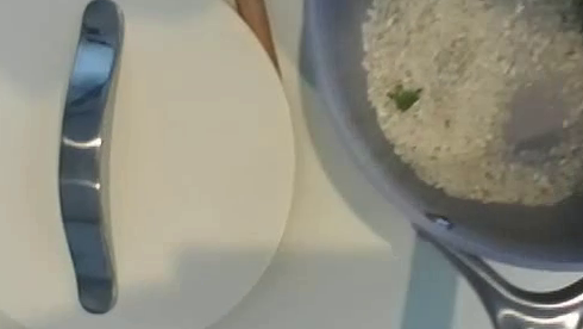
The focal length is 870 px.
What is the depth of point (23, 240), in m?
0.47
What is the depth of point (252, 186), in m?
0.45
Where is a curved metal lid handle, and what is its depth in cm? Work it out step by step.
Location: (98, 55)
Opposite edges: (85, 308), (93, 0)
Span in pixels = √((93 - 85)² + (308 - 0)²) = 308 px
Actual span ≈ 15.8 cm
Distance from the camera = focal length × actual span / span in pixels = 870 × 15.8 / 308 = 44.6 cm
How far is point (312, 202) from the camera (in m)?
0.45
